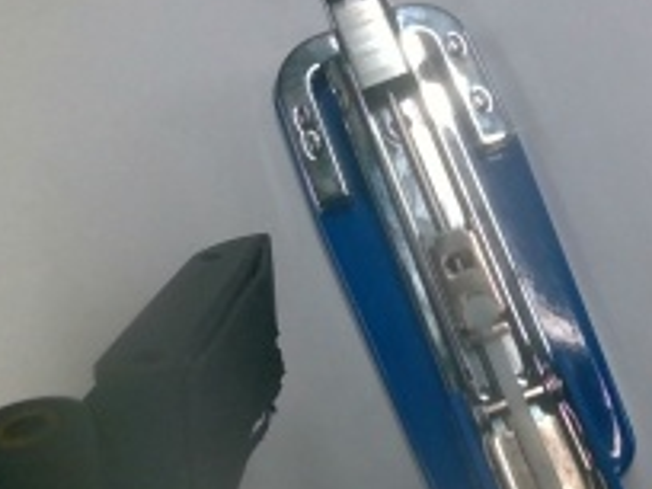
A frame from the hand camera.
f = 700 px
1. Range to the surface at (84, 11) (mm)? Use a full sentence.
The surface at (84, 11) sits 222 mm from the camera.
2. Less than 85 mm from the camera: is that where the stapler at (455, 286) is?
No
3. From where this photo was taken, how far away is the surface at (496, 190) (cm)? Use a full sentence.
The camera sees the surface at (496, 190) at a depth of 16.9 cm.
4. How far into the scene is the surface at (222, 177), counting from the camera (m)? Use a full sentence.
The surface at (222, 177) sits 0.198 m from the camera.
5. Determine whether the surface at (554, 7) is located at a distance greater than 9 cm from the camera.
Yes
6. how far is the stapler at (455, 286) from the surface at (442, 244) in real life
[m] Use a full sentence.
The actual distance between the surface at (442, 244) and the stapler at (455, 286) is close to 0.010 m.
